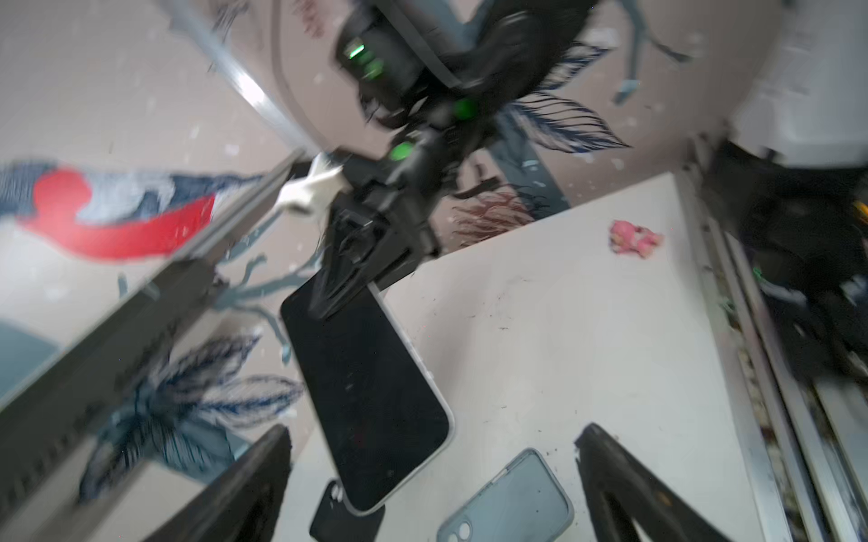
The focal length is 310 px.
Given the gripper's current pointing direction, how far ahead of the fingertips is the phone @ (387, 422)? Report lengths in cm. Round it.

Around 6 cm

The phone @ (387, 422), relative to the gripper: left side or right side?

Left

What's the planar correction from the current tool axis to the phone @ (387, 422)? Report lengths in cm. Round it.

Left: 2 cm / down: 7 cm

